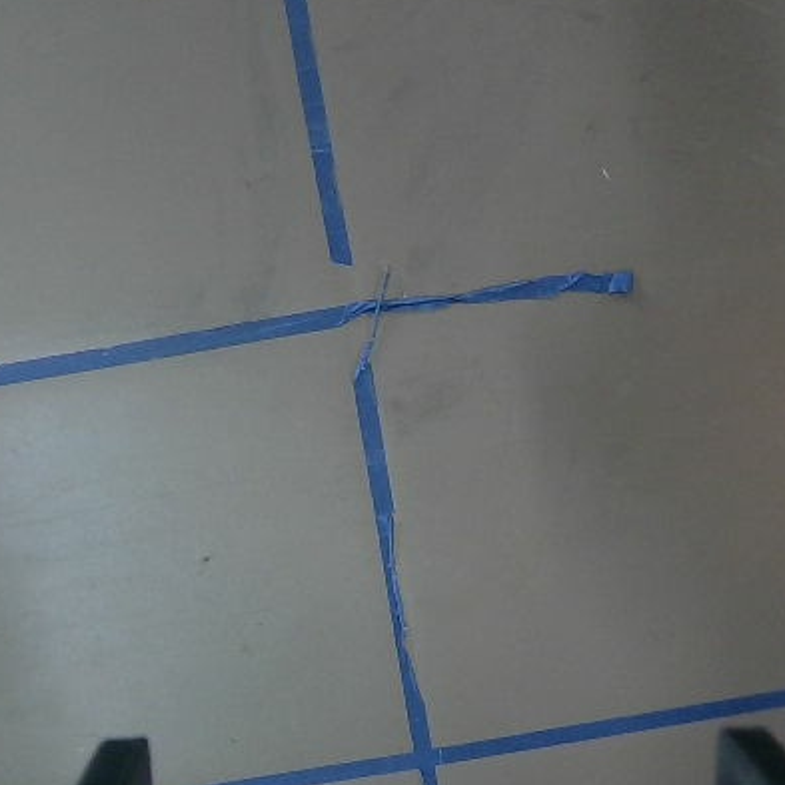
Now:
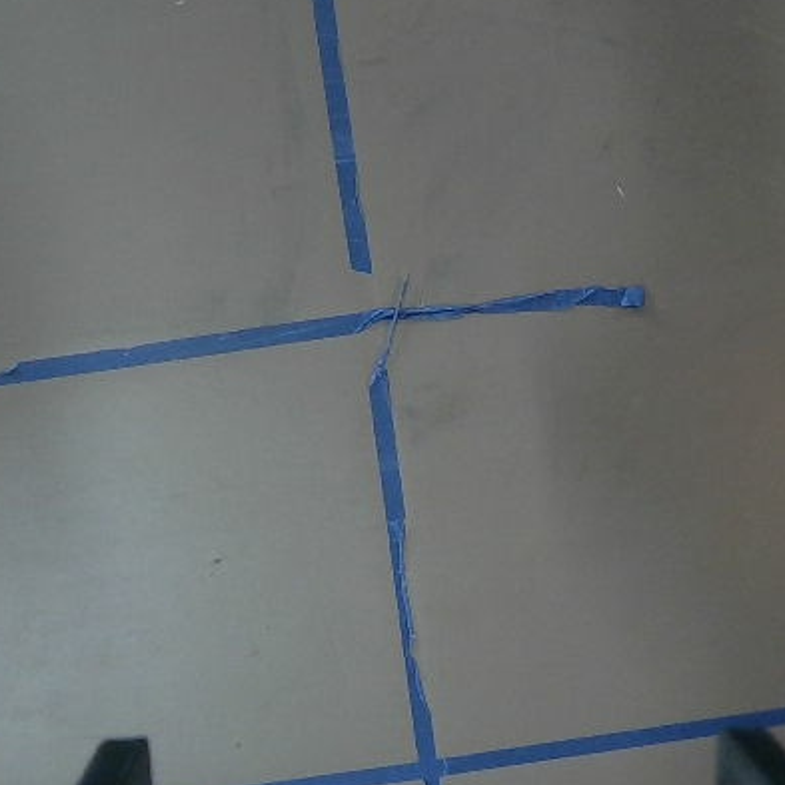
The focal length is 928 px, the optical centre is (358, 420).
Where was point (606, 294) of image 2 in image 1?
[592, 280]
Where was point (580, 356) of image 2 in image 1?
[567, 344]
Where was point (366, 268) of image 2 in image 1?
[346, 260]
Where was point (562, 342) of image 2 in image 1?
[548, 330]
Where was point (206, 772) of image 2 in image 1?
[202, 766]
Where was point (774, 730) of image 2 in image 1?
[772, 719]
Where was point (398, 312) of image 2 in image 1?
[380, 304]
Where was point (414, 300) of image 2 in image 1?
[396, 292]
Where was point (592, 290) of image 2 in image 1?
[577, 277]
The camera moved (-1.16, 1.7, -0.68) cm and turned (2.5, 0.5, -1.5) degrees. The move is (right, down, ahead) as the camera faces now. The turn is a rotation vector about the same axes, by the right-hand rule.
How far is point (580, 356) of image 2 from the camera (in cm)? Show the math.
Match in image 1: (567, 344)
Lens distortion: small
Corrected for the turn = (567, 344) rotated by (-2.5, -0.5, 1.5) degrees = (559, 390)
Parallax in y = 390 - 356 = 34 px
Pixels from centre = 390 - 420 = -30 px
Depth = (focal length * move down - pixels from centre * move ahead) / parallax = (928 * 1.7 - (-30) * (-0.68)) / 34 = (1577.6 - 20.4) / 34 = 1557.2 / 34 = 45.8 cm
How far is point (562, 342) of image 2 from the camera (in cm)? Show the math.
Match in image 1: (548, 330)
Lens distortion: small
Corrected for the turn = (548, 330) rotated by (-2.5, -0.5, 1.5) degrees = (541, 376)
Parallax in y = 376 - 342 = 34 px
Pixels from centre = 376 - 420 = -44 px
Depth = (focal length * move down - pixels from centre * move ahead) / parallax = (928 * 1.7 - (-44) * (-0.68)) / 34 = (1577.6 - 29.92) / 34 = 1547.68 / 34 = 45.5 cm
